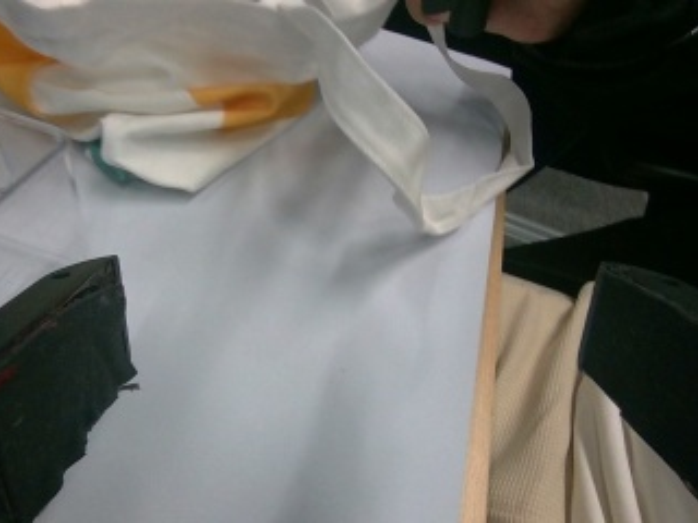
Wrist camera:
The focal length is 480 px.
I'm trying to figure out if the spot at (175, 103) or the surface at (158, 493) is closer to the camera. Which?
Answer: the surface at (158, 493)
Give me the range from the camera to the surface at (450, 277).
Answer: 26.4 centimeters
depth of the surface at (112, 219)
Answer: 23.5 centimeters
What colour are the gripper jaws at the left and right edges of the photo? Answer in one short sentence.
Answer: The gripper jaws are black.
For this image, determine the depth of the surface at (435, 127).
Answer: 36.5 centimeters
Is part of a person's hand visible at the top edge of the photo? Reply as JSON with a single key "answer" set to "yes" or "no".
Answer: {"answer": "yes"}
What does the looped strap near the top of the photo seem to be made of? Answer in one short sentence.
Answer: It seems to be made of fabric.
